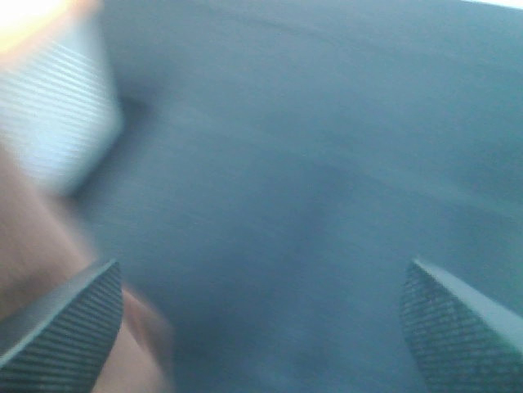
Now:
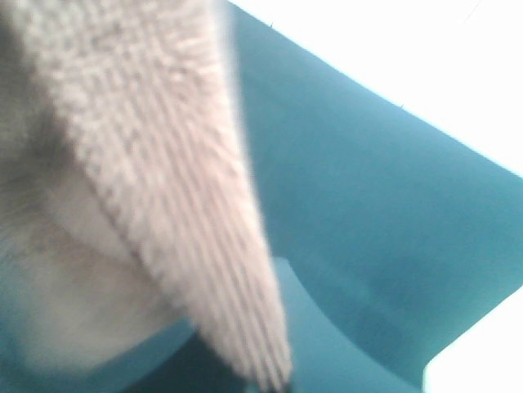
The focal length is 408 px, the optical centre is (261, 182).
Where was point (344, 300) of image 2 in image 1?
[470, 216]
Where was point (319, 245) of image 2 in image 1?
[426, 167]
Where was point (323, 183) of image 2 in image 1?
[416, 104]
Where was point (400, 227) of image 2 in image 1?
[522, 126]
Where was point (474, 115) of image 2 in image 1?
out of view
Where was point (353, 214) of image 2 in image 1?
[460, 127]
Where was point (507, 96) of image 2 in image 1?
out of view
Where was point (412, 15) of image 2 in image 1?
out of view
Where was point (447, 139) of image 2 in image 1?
out of view
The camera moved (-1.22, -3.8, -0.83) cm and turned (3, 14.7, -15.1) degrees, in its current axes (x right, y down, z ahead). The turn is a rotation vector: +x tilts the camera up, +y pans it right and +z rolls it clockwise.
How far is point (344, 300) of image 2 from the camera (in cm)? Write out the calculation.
Match in image 1: (470, 216)
Lens distortion: small
Corrected for the turn = (470, 216) rotated by (-3, -14.7, 15.1) degrees = (336, 270)
Parallax in y = 270 - 300 = -30 px
Pixels from centre = 270 - 182 = 88 px
Depth = (focal length · move down - pixels from centre · move ahead) / parallax = (408 · (-3.8) - 88 · (-0.83)) / (-30) = (-1550.4 - (-73.04)) / (-30) = -1477.36 / (-30) = 49.2 cm
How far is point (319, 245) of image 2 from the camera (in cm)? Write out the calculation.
Match in image 1: (426, 167)
Lens distortion: small
Corrected for the turn = (426, 167) rotated by (-3, -14.7, 15.1) degrees = (310, 216)
Parallax in y = 216 - 245 = -29 px
Pixels from centre = 216 - 182 = 34 px
Depth = (focal length · move down - pixels from centre · move ahead) / parallax = (408 · (-3.8) - 34 · (-0.83)) / (-29) = (-1550.4 - (-28.22)) / (-29) = -1522.18 / (-29) = 52.5 cm
